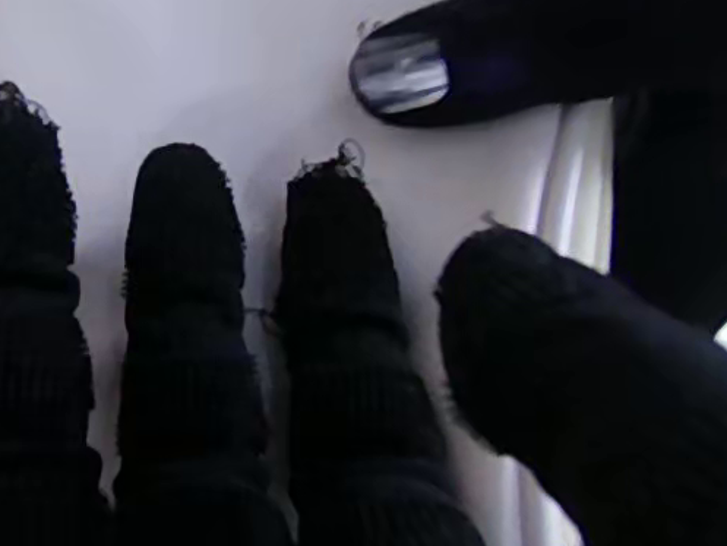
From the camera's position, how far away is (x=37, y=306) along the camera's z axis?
9.3 cm

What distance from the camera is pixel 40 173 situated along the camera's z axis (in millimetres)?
100

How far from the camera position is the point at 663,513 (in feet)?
0.259

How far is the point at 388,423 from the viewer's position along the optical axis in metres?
0.105

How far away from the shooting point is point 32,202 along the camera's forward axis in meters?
0.097

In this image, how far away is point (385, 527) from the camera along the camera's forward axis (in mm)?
95

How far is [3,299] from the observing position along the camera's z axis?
0.300 ft

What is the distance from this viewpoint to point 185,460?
0.317ft

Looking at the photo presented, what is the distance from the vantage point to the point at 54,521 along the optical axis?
0.082 metres
